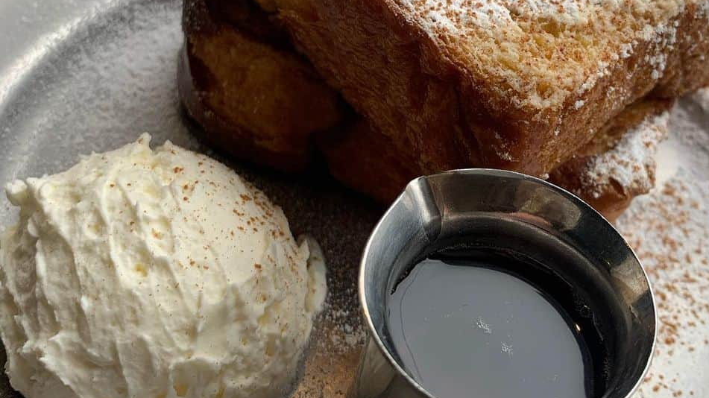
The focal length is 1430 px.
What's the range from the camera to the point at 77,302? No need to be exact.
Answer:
25 centimetres
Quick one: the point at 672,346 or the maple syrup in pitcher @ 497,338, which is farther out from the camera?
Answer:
the point at 672,346
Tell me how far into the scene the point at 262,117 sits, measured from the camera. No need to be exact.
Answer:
30 centimetres
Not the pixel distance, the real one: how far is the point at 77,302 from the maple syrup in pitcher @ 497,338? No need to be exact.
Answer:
7 centimetres
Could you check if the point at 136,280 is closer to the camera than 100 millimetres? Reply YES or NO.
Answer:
NO
